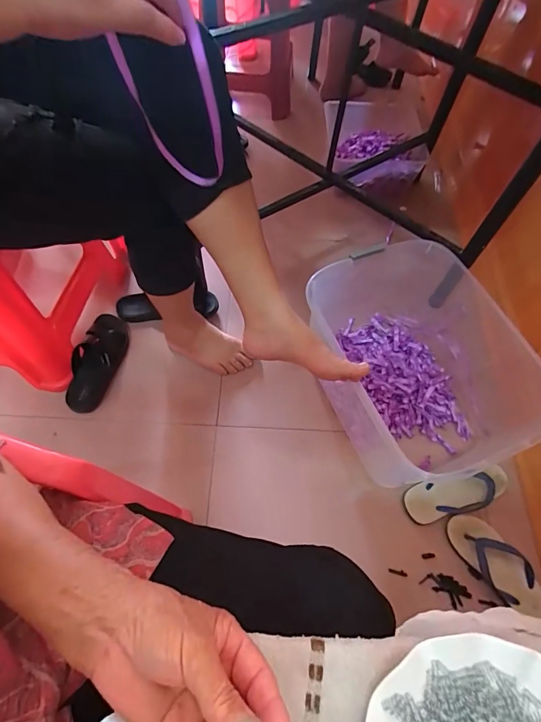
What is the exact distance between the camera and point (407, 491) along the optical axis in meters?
0.827

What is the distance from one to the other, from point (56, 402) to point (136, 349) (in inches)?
9.07

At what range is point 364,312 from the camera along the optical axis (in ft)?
3.360

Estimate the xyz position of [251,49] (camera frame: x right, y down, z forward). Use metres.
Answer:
(-0.067, -1.115, 1.389)

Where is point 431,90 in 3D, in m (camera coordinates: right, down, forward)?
(0.576, -0.963, 1.383)

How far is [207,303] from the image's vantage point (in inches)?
39.65

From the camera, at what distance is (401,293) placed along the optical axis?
112.5 centimetres

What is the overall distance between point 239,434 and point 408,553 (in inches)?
17.05

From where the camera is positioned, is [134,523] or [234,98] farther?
[234,98]

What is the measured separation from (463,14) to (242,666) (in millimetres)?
2310

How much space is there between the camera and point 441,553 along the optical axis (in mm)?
788

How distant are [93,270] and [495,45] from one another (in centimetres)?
128.9

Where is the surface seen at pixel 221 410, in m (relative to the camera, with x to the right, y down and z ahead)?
(-0.118, 0.118, 0.926)

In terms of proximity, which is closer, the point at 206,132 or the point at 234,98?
the point at 206,132

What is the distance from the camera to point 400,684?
0.280m

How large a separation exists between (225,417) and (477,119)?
42.85 inches

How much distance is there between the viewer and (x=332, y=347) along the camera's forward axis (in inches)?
25.50

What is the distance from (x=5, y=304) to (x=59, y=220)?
0.809 ft

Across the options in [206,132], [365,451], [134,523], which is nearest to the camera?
[134,523]

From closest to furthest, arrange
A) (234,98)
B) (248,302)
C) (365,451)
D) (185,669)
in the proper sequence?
(185,669) → (248,302) → (365,451) → (234,98)

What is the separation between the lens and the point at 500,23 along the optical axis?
1048mm

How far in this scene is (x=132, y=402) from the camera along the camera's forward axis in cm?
91.0

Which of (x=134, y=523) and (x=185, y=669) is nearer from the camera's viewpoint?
(x=185, y=669)
